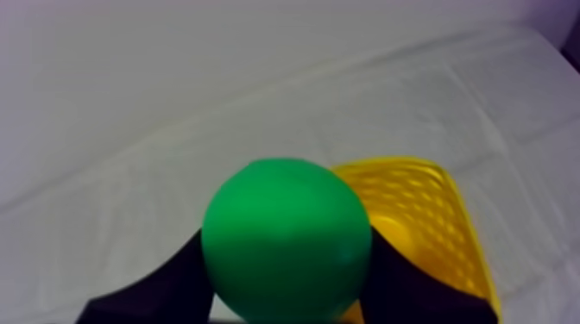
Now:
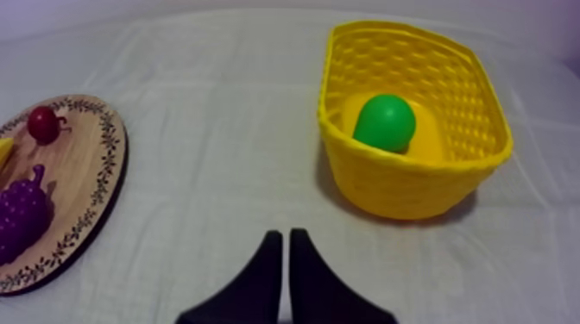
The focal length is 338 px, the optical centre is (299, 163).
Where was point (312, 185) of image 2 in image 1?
out of view
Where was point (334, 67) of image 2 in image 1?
hidden
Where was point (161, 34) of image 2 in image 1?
[77, 204]
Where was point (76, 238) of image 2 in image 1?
out of view
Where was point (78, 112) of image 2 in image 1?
out of view
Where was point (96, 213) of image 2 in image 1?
out of view
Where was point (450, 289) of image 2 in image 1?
out of view
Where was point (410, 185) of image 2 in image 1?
out of view
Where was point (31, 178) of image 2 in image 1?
out of view
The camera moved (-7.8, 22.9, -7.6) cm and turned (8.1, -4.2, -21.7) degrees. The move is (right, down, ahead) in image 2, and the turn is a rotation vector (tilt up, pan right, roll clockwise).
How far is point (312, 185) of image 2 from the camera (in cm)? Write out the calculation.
Same point in image 1: out of view, so can't triangulate
Depth by eye ~ 34.4 cm
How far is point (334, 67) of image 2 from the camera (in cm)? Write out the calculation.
Same point in image 1: hidden, so can't triangulate
Depth by eye ~ 37.0 cm
